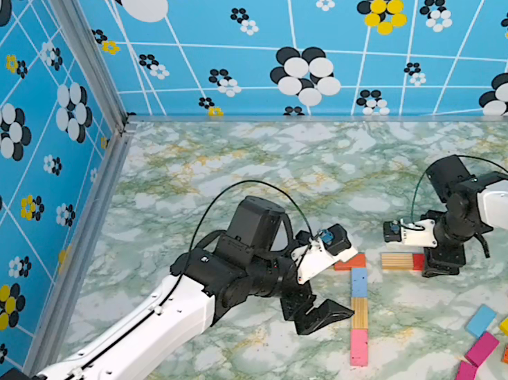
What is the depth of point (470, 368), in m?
0.85
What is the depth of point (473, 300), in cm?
93.9
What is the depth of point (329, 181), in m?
1.12
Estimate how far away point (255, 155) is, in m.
1.16
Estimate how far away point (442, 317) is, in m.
0.92
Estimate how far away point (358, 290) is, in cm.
93.7
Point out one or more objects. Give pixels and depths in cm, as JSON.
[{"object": "pink block", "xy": [358, 339], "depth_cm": 88.5}, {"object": "natural wood block", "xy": [391, 261], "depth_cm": 97.6}]
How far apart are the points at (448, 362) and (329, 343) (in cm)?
20.4
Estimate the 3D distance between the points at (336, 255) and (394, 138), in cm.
55.2
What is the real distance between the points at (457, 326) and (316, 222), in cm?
33.8
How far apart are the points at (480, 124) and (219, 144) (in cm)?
62.3
